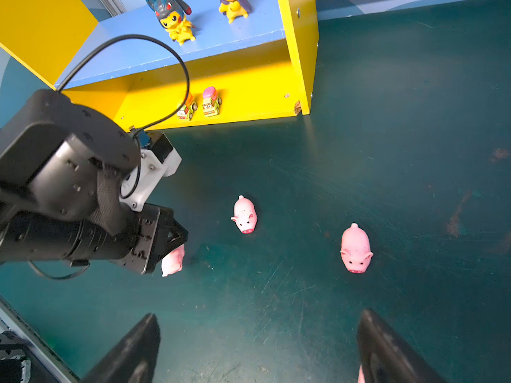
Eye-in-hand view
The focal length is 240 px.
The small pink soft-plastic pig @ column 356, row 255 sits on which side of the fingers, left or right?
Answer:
right
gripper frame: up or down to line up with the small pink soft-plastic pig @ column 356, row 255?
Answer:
down
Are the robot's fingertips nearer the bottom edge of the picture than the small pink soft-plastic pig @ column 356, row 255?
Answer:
yes
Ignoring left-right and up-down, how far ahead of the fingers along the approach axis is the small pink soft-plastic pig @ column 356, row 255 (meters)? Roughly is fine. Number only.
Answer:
0.15
